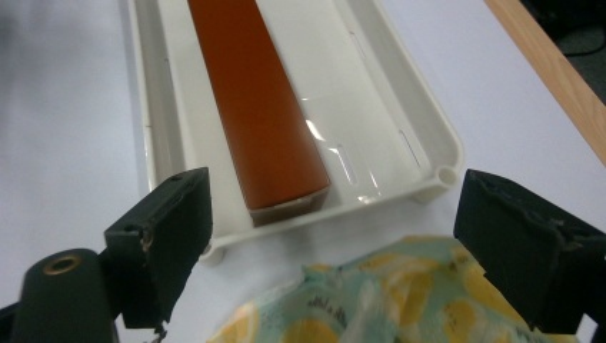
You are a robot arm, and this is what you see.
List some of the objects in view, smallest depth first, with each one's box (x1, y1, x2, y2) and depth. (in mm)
- lemon print fabric: [209, 236, 576, 343], 166 mm
- brown rectangular box: [189, 0, 330, 226], 172 mm
- white plastic tray: [130, 0, 463, 260], 257 mm

